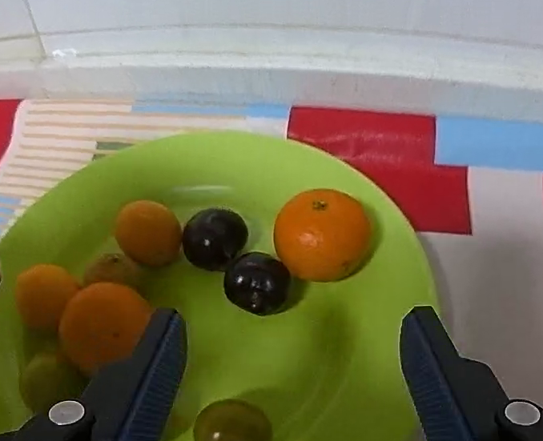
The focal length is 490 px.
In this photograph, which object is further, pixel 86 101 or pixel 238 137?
pixel 86 101

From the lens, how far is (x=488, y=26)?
241mm

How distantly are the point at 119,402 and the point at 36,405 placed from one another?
12.3 centimetres

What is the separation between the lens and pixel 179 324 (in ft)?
0.374

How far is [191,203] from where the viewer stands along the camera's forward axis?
0.258 meters

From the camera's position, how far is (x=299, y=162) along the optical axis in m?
0.254

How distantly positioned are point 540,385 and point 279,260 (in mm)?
127

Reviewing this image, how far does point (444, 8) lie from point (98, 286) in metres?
0.224

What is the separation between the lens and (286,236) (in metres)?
0.206

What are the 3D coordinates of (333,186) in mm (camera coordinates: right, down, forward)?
(31, -17, 242)

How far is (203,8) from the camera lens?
0.897ft

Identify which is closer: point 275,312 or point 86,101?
point 275,312

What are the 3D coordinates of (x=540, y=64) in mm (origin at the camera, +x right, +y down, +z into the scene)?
(156, -89, 246)

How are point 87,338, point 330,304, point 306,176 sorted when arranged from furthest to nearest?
point 306,176, point 330,304, point 87,338

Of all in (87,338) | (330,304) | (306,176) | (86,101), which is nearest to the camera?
(87,338)

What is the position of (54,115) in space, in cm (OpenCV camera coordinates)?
(-15.3, -7.1, 31.7)

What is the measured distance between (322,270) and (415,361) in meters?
0.100

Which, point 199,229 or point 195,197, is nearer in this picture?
point 199,229

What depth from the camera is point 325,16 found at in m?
0.262

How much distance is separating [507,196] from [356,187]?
0.291 ft

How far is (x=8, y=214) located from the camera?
0.915 feet

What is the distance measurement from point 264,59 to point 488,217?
15.7cm

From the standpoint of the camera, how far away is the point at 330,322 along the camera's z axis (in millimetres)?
206
